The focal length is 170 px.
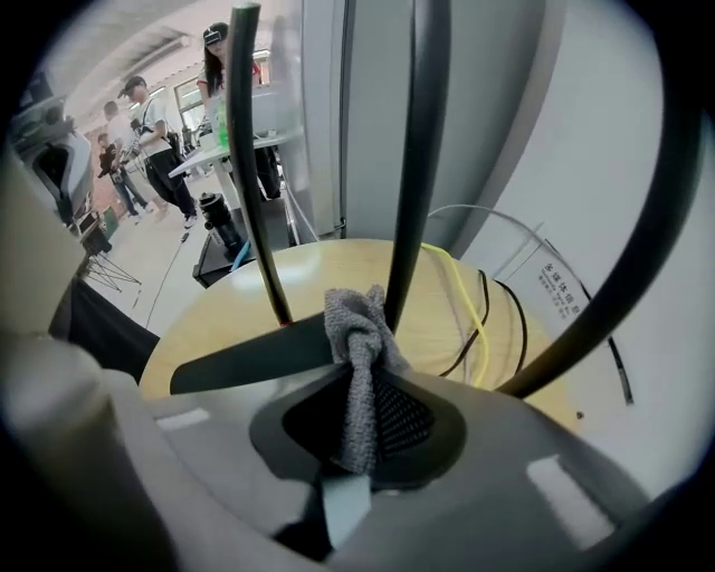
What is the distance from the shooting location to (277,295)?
0.114 m

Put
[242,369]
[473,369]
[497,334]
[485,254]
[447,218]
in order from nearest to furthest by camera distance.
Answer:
[242,369], [473,369], [497,334], [485,254], [447,218]

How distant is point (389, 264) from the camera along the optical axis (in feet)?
0.739

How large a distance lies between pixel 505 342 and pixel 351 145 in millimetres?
338

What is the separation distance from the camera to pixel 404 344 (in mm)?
163

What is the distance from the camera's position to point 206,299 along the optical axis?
17.5cm

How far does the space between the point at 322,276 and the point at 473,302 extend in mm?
199

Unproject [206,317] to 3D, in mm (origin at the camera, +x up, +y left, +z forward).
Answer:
(-42, 186, 161)

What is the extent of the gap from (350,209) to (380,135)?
0.134m

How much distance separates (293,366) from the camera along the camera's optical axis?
0.106m

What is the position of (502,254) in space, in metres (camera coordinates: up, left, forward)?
(0.054, -0.268, 0.259)

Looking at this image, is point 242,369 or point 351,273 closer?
point 242,369

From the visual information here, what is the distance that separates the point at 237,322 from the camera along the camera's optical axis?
163 mm

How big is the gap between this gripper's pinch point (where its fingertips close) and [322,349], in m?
0.022

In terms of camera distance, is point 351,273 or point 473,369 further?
point 351,273

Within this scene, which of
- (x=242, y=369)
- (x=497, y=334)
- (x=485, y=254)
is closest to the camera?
(x=242, y=369)

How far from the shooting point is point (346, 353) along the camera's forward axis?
11.1 cm

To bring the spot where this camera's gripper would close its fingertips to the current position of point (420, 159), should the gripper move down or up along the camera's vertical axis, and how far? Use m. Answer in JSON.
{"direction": "up", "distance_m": 0.091}

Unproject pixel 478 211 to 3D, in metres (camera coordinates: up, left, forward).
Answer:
(0.233, -0.390, 0.460)

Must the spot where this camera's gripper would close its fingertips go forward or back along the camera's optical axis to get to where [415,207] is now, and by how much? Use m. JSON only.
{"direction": "back", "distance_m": 0.051}

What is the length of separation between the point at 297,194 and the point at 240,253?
34.4 centimetres

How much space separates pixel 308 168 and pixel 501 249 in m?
0.354

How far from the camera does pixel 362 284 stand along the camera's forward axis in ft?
0.668

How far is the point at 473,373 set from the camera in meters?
0.144

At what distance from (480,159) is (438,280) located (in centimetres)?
39.6

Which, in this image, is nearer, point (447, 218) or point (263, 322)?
point (263, 322)

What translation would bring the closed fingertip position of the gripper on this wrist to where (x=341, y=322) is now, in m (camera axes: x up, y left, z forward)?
(0.027, 0.005, 0.004)
